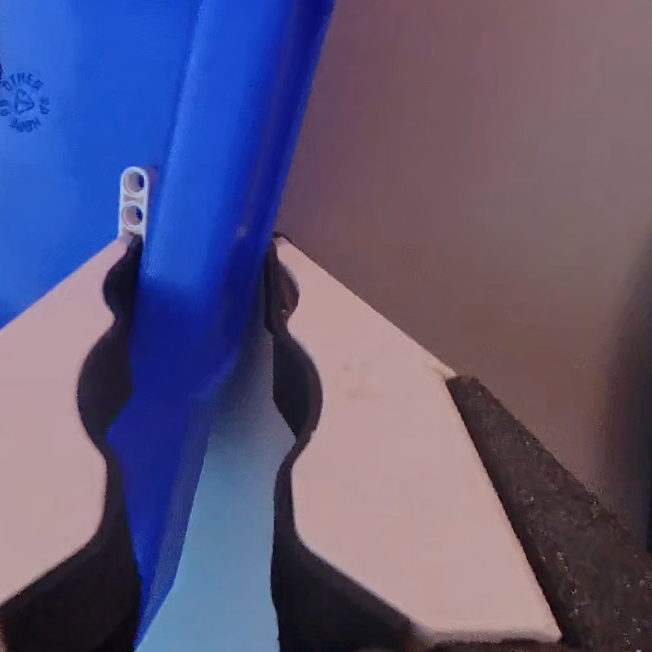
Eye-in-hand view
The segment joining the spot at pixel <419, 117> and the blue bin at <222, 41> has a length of 6.0cm.
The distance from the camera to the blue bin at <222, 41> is 10.2cm.
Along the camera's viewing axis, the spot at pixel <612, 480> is 16.6cm out.
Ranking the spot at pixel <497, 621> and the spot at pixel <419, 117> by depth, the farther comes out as the spot at pixel <419, 117>.
